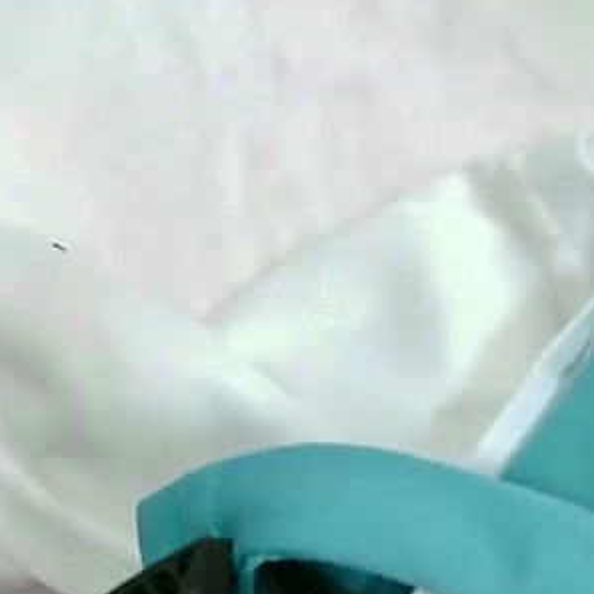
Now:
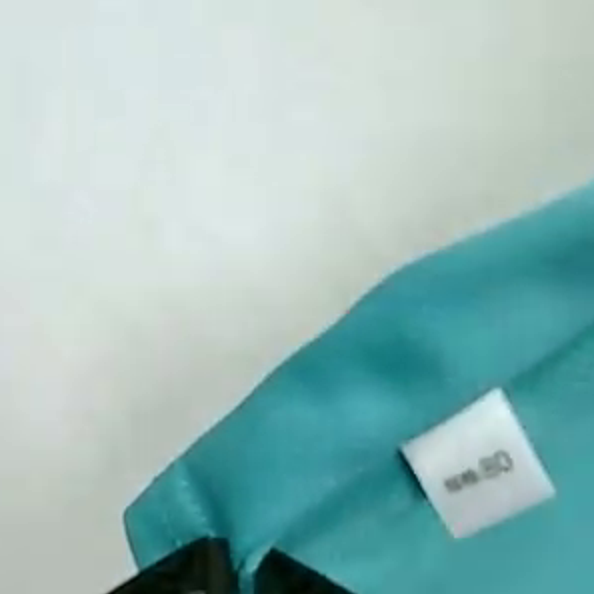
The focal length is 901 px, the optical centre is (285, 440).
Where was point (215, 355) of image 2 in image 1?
out of view
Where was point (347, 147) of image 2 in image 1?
out of view
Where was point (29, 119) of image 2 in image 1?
out of view
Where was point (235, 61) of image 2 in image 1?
out of view
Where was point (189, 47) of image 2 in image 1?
out of view
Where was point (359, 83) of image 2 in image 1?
out of view
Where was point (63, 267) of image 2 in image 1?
out of view
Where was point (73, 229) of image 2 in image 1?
out of view
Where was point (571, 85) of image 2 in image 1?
out of view
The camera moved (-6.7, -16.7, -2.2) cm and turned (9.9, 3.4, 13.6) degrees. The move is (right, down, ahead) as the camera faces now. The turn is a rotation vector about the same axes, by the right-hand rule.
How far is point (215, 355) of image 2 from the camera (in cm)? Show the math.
Match in image 1: out of view, so can't triangulate
Estimated depth ≈ 24.3 cm
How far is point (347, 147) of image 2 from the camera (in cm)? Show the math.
Match in image 1: out of view, so can't triangulate
Estimated depth ≈ 23.0 cm
